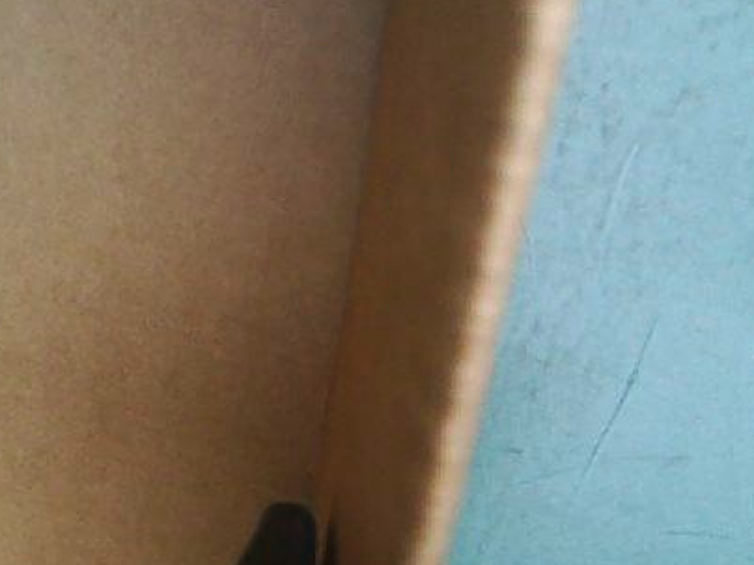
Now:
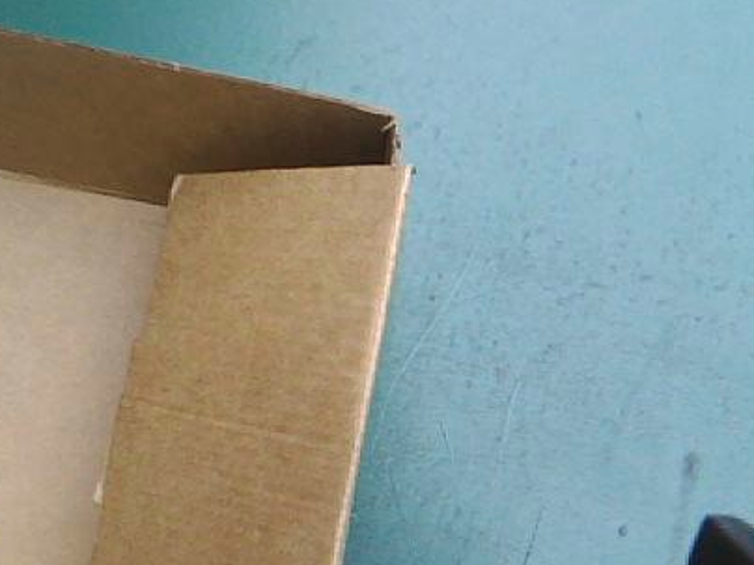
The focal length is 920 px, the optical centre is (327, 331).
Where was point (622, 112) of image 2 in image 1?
out of view
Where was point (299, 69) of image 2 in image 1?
out of view
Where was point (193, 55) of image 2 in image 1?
out of view
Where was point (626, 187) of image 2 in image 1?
out of view
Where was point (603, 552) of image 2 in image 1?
[735, 380]
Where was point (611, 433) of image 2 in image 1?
out of view
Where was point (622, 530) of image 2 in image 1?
out of view
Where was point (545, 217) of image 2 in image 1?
out of view
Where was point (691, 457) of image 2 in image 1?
out of view
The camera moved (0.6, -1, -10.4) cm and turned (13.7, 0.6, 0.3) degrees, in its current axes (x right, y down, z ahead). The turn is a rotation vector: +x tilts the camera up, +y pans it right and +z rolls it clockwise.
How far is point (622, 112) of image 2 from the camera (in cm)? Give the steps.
In image 1: out of view, so can't triangulate
Depth ≈ 39.0 cm
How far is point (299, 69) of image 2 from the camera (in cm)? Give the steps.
In image 1: out of view, so can't triangulate
Depth ≈ 39.4 cm
